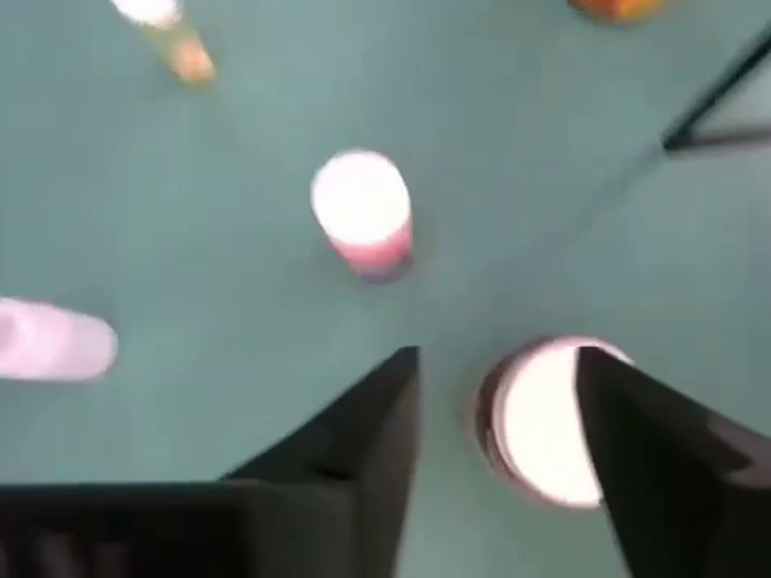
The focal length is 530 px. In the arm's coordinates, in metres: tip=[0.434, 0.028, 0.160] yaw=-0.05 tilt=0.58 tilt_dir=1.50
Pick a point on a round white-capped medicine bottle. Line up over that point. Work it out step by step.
Round white-capped medicine bottle: pixel (543, 421)
Spot straight below the gripper: (475, 394)
Gap right in the picture ≈ 0.016 m
Gap up in the picture ≈ -0.010 m
Picture right, in the arm's axes = (cos(yaw), sin(yaw)) = (cos(-0.05), sin(-0.05)) = (0.999, -0.050)
Picture up, in the arm's axes = (-sin(yaw), cos(yaw)) = (0.050, 0.999)
Move = gap right * picture right + gap up * picture up = 0.016 * (0.999, -0.050) + (-0.010) * (0.050, 0.999) = (0.015, -0.011) m
Goal = tip + move = (0.434, 0.028) + (0.015, -0.011) = (0.449, 0.017) m
Length of the move = sqrt(0.015^2 + (-0.011)^2) = 0.019 m
Lined up to begin with (within 0.02 m)? 0.019 < 0.02, so yes
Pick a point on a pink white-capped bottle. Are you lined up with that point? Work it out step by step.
Pink white-capped bottle: pixel (365, 209)
Spot straight below the gripper: (475, 394)
Gap right in the picture ≈ -0.048 m
Gap up in the picture ≈ 0.071 m
Picture right, in the arm's axes = (cos(yaw), sin(yaw)) = (cos(-0.05), sin(-0.05)) = (0.999, -0.050)
Picture up, in the arm's axes = (-sin(yaw), cos(yaw)) = (0.050, 0.999)
Move = gap right * picture right + gap up * picture up = -0.048 * (0.999, -0.050) + 0.071 * (0.050, 0.999) = (-0.044, 0.073) m
Goal = tip + move = (0.434, 0.028) + (-0.044, 0.073) = (0.390, 0.101) m
Length of the move = sqrt((-0.044)^2 + 0.073^2) = 0.085 m
Lined up (within 0.02 m)? 0.085 >= 0.02, so no
